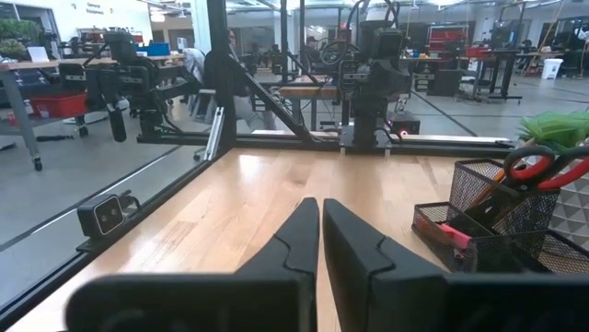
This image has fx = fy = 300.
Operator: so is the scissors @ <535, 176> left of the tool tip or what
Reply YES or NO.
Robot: NO
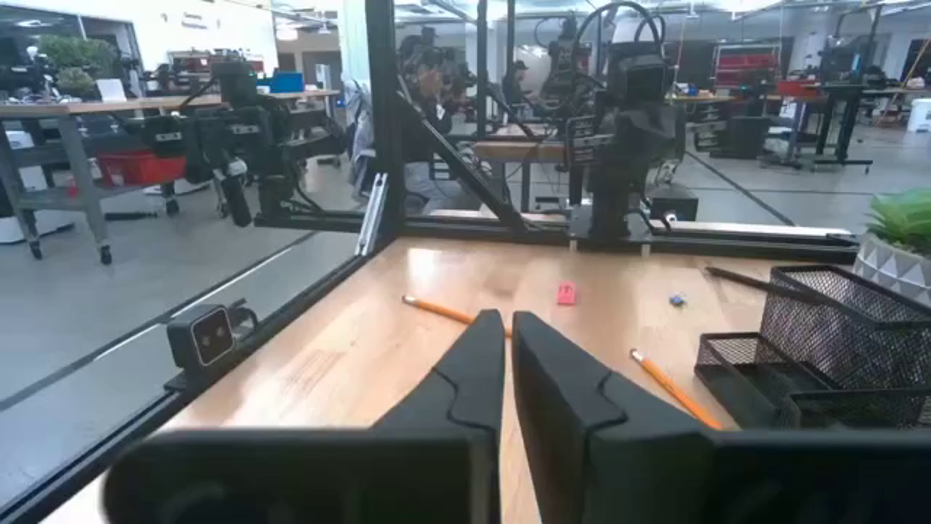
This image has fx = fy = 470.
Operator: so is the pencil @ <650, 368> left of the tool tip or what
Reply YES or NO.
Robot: NO
